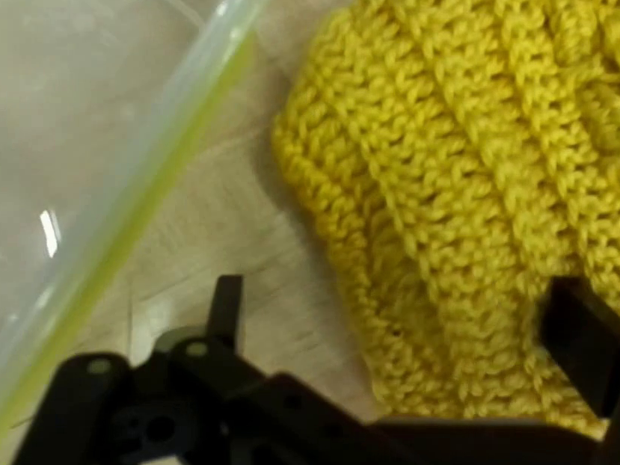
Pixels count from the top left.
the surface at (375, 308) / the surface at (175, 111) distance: 8.8 cm
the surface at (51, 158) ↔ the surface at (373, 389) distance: 12.3 cm
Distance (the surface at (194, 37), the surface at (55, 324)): 10.0 cm
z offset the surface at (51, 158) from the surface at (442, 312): 2.3 cm
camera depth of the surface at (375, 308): 16.1 cm
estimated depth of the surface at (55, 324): 16.7 cm
